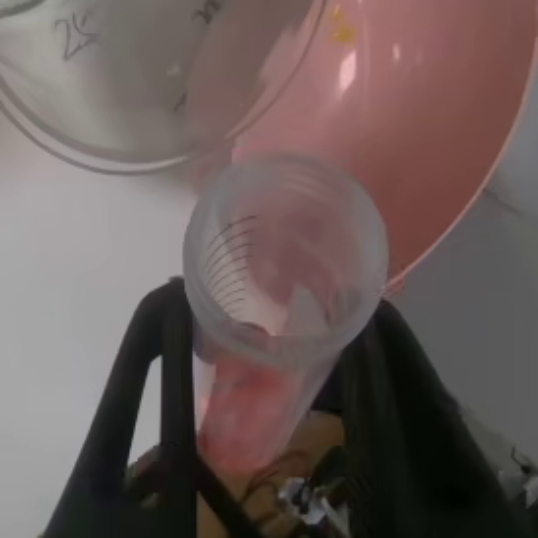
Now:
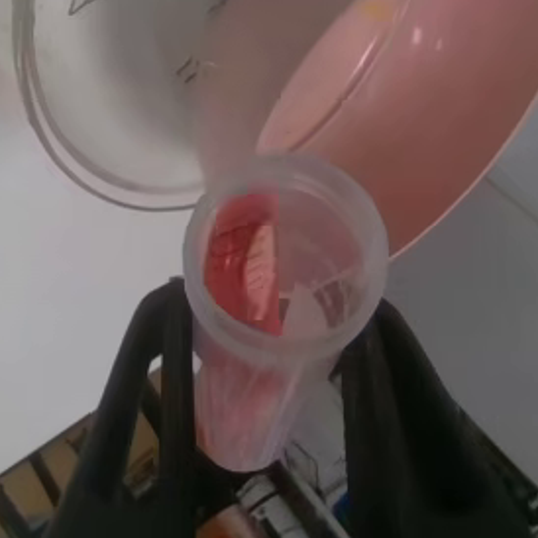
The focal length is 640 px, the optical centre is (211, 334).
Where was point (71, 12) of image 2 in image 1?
[66, 57]
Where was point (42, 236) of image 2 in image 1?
[56, 273]
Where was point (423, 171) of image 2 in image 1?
[423, 183]
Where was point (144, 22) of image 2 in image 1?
[131, 61]
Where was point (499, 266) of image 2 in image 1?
[537, 293]
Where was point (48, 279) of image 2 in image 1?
[66, 318]
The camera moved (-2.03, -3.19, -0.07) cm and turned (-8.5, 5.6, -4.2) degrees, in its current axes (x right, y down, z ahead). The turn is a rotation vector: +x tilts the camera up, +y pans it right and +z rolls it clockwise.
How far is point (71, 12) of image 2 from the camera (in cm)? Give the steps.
Match in image 1: (66, 57)
Lens distortion: small
Without the rotation = (66, 57) rotated by (8.5, -5.6, 4.2) degrees = (10, -88)
Disparity in y = -88 - 12 = -100 px
Pixels from centre = -88 - 334 = -422 px
Depth = (focal length * move down - pixels from centre * move ahead) / disparity = (640 * (-3.19) - (-422) * (-0.07)) / (-100) = (-2041.6 - 29.54) / (-100) = -2071.14 / (-100) = 20.7 cm
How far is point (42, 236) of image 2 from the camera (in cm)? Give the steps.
Match in image 1: (56, 273)
Lens distortion: small
Without the rotation = (56, 273) rotated by (8.5, -5.6, 4.2) degrees = (-9, 157)
Disparity in y = 157 - 236 = -79 px
Pixels from centre = 157 - 334 = -177 px
Depth = (focal length * move down - pixels from centre * move ahead) / disparity = (640 * (-3.19) - (-177) * (-0.07)) / (-79) = (-2041.6 - 12.39) / (-79) = -2053.99 / (-79) = 26.0 cm
